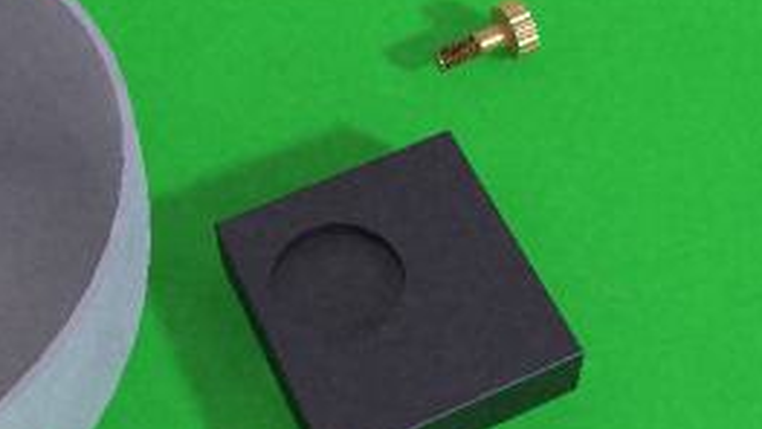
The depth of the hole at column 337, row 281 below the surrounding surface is 0.2 inches.
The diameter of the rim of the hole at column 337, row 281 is 1.5 inches.
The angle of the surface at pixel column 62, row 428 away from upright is 7 degrees.
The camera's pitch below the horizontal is 59 degrees.
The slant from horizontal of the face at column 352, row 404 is 0 degrees.
